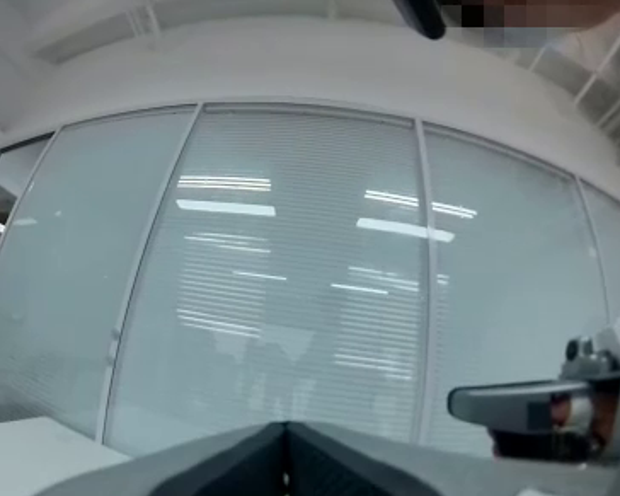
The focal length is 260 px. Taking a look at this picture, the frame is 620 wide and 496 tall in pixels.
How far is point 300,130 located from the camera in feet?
4.189

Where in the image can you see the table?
(0, 462)

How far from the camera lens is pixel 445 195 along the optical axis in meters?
1.174

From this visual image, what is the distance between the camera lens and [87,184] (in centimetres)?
109.2

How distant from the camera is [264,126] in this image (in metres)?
1.276

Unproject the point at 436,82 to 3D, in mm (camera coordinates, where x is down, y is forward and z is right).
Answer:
(-1127, 1594, 862)

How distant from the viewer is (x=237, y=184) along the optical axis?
1.094 meters

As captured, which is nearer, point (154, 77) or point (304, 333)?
point (304, 333)

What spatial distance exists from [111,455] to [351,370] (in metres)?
0.876

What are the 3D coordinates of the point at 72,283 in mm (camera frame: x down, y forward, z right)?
(113, 841, -1034)

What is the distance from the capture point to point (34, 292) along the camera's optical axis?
31.90 inches

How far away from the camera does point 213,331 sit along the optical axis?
0.810 m

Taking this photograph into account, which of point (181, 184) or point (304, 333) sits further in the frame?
point (181, 184)

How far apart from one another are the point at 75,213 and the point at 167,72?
4.060 feet

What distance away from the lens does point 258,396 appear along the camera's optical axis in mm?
730

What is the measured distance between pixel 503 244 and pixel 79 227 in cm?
200.5

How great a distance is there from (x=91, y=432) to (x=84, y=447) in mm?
103

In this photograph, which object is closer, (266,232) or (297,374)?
(297,374)
